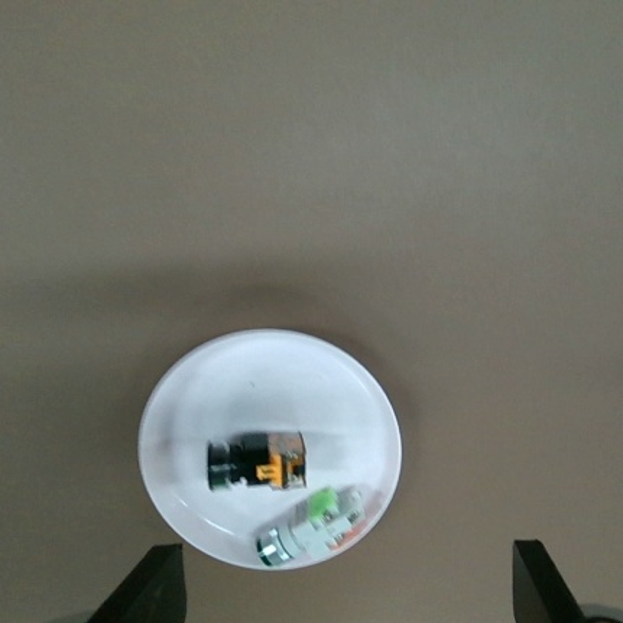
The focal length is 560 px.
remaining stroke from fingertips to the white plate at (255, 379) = 24 centimeters.
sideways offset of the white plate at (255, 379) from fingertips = 8 centimeters to the left.
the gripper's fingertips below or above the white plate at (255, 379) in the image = Below.
